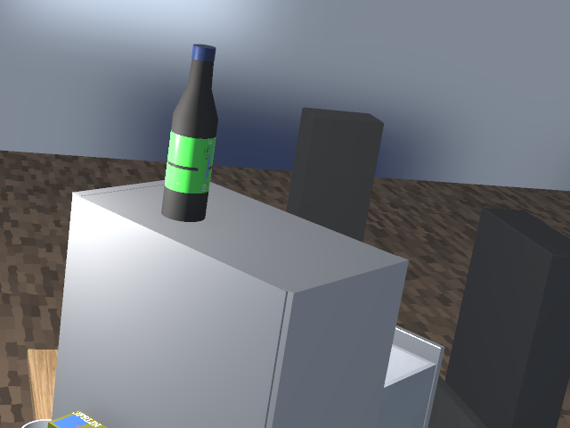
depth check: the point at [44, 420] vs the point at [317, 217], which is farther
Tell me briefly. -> The farther one is the point at [317, 217].
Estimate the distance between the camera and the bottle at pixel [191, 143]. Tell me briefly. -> Roughly 1.31 m.
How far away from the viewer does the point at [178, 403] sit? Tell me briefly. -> The depth is 1.30 m.
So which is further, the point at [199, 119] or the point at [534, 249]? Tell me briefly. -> Farther: the point at [534, 249]
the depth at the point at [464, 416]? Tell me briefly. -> 1.79 m, roughly.
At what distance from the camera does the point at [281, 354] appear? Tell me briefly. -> About 1.18 m.
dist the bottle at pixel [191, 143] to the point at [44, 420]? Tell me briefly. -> Straight line: 0.59 m.
